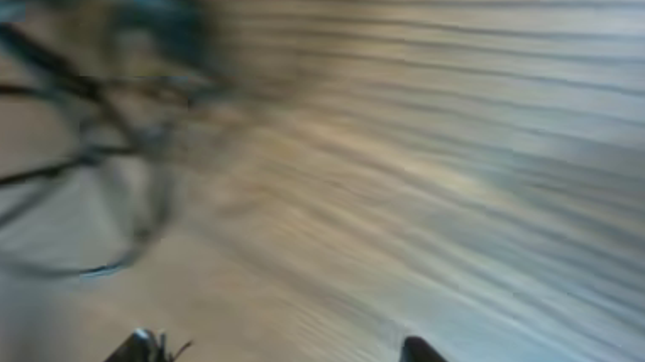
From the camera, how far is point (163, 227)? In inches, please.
12.3 in
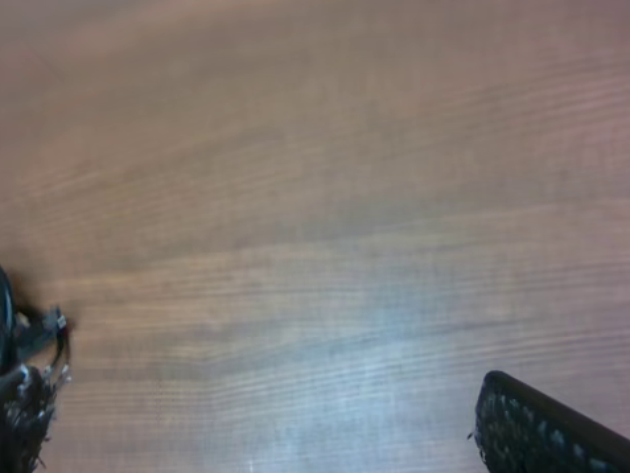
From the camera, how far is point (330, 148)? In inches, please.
13.7 in
